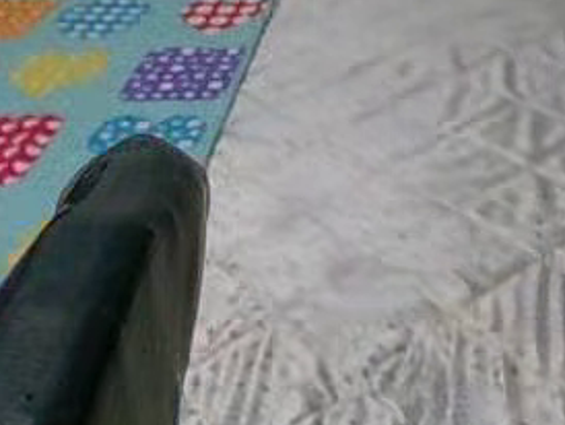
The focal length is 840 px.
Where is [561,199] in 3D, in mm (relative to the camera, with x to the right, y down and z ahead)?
(254, -12, 756)

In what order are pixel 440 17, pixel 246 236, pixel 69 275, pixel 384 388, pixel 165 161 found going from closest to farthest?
pixel 69 275, pixel 165 161, pixel 384 388, pixel 246 236, pixel 440 17

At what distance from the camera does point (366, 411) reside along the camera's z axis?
23.40 inches

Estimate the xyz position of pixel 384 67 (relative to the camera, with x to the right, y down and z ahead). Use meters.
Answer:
(0.122, -0.175, 1.002)

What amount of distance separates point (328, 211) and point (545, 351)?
249mm

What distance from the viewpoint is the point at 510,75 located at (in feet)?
3.124

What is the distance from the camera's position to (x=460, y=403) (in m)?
0.588

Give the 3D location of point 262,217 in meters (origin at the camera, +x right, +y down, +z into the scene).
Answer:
(-0.019, 0.005, 0.791)

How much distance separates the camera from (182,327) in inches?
3.57

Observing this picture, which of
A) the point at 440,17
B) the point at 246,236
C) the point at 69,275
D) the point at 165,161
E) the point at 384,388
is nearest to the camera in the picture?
the point at 69,275

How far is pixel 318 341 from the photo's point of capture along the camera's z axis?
2.150ft

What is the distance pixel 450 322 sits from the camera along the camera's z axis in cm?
65.1

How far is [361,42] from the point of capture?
1.060 meters

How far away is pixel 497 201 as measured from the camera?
76.5 centimetres

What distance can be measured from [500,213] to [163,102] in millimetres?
427

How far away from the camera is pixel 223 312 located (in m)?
0.694

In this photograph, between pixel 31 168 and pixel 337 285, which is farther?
pixel 31 168

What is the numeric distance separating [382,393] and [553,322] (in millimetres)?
145

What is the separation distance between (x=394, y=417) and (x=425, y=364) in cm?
5.2

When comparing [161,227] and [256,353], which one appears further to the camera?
[256,353]

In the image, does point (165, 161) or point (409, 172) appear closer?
point (165, 161)

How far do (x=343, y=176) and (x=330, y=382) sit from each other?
261mm

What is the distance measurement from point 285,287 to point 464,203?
0.622 ft
